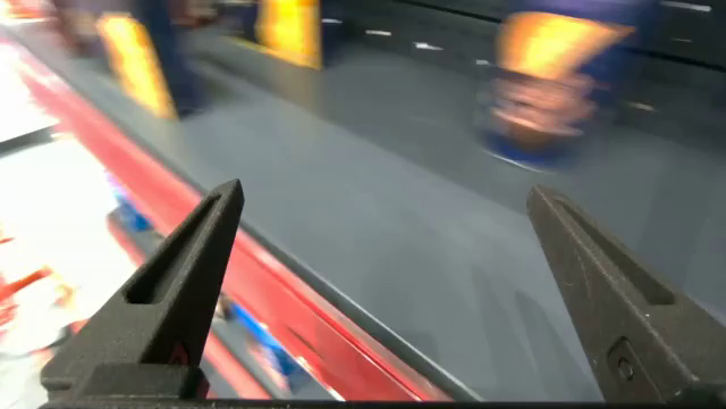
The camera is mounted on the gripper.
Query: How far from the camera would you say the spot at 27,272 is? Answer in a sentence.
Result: From where the picture was taken, the spot at 27,272 is about 40.5 inches away.
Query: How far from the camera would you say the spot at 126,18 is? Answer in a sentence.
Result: From where the picture was taken, the spot at 126,18 is about 10.5 inches away.
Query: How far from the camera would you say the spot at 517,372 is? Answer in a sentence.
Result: From where the picture was taken, the spot at 517,372 is about 6.4 inches away.
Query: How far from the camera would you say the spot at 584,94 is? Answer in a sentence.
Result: From where the picture was taken, the spot at 584,94 is about 8.9 inches away.
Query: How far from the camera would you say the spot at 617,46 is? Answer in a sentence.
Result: From where the picture was taken, the spot at 617,46 is about 8.1 inches away.
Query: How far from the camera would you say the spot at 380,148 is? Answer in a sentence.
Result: From where the picture was taken, the spot at 380,148 is about 11.5 inches away.
